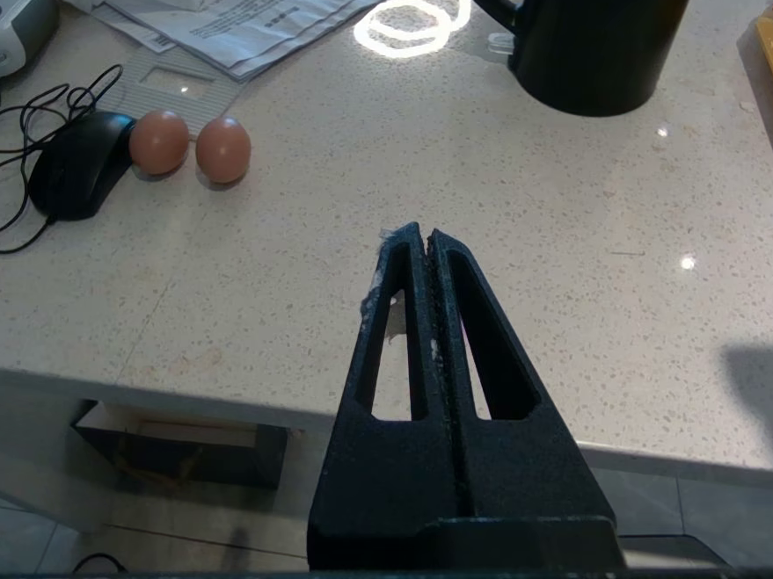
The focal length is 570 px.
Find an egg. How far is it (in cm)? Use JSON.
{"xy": [224, 141], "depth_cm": 45.5}
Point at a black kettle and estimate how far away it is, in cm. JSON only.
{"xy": [592, 24], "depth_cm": 45.9}
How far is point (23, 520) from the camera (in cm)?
121.1
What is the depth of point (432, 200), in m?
0.462
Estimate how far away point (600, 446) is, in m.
0.345
